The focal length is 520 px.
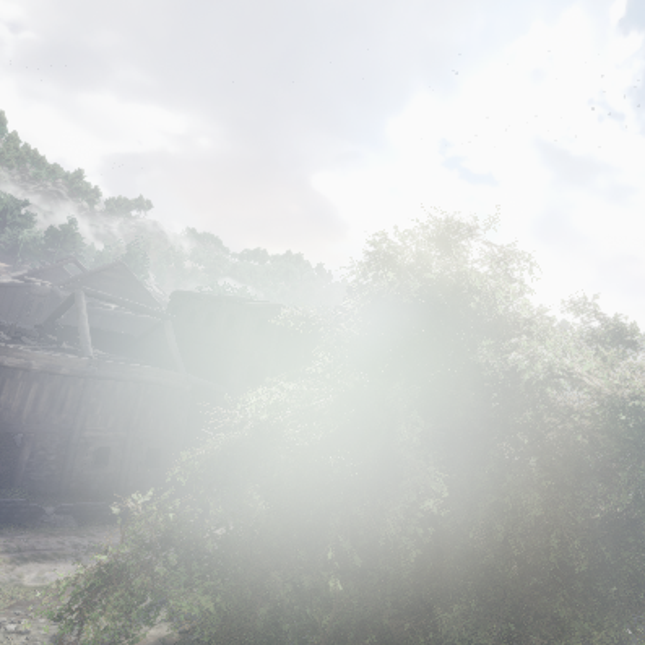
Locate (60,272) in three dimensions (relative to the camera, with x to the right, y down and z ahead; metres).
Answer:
(-25.01, -5.37, 55.31)

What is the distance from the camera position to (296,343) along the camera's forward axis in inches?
1430

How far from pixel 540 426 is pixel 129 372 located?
907 inches

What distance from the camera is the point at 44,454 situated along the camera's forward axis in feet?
81.2

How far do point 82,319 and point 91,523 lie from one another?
9.97 metres

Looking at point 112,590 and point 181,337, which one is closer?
point 112,590

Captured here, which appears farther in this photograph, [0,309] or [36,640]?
[0,309]

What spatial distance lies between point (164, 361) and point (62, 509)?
393 inches

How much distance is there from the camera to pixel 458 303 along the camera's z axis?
713 cm

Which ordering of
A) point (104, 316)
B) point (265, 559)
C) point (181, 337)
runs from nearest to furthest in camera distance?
1. point (265, 559)
2. point (181, 337)
3. point (104, 316)

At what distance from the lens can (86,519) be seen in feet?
74.5

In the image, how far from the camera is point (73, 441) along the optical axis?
25278 millimetres

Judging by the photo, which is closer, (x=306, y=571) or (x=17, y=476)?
(x=306, y=571)

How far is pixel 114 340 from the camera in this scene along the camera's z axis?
34.2m

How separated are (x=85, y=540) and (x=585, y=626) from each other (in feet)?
59.4

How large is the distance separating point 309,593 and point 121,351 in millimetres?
30060

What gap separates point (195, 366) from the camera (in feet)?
110

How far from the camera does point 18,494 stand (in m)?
22.3

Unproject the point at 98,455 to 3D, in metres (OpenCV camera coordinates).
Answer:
(-10.86, 6.46, 28.83)

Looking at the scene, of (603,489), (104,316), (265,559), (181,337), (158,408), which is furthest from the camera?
(104,316)

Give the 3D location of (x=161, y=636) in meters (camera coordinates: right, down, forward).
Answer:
(-4.06, 8.24, 15.51)

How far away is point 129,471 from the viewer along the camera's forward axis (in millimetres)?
27076

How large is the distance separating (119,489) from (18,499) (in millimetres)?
6050
